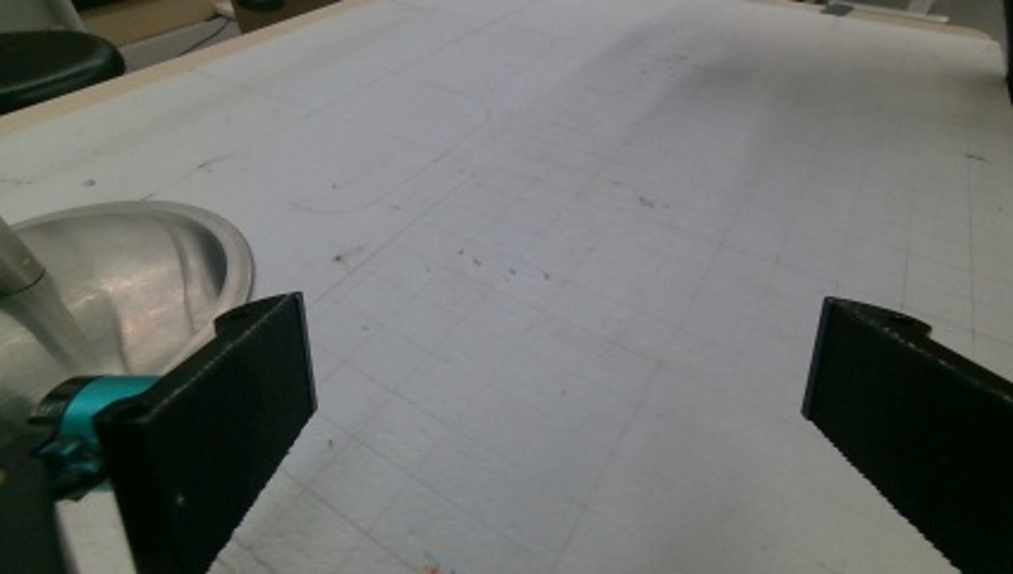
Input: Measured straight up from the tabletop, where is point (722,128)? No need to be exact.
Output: 0 millimetres
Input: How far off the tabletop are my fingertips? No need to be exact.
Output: 63 millimetres
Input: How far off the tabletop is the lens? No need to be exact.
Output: 144 millimetres
